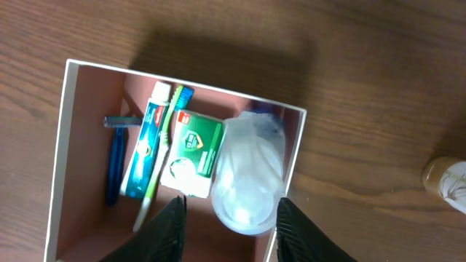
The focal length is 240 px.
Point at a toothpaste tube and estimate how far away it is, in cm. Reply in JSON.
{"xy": [138, 173], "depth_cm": 27.2}
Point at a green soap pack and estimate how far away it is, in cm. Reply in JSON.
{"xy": [198, 135], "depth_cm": 24.7}
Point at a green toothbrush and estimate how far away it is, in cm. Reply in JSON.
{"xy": [182, 97], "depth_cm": 26.2}
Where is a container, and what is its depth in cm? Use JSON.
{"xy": [107, 90], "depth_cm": 24.3}
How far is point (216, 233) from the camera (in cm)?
28.6
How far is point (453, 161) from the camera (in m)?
0.240
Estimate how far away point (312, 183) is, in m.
0.275
